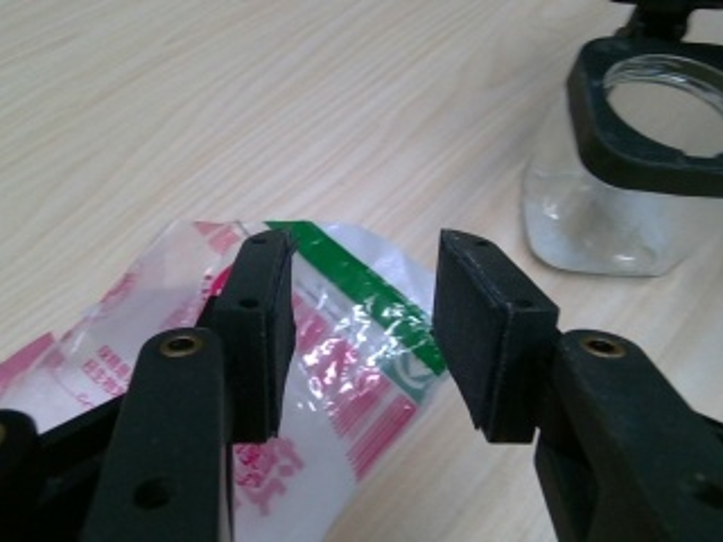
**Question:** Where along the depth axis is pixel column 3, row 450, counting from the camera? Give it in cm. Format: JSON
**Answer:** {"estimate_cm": 5.3}

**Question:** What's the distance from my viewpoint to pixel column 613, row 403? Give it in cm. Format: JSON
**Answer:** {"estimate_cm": 6.4}

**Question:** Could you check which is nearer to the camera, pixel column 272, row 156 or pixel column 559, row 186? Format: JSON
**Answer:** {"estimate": "pixel column 559, row 186"}

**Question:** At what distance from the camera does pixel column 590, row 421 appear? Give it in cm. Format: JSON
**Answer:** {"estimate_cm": 6.4}

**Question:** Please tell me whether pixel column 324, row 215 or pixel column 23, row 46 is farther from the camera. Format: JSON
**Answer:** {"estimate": "pixel column 23, row 46"}

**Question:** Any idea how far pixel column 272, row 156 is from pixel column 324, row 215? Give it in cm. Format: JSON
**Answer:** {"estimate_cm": 5.2}

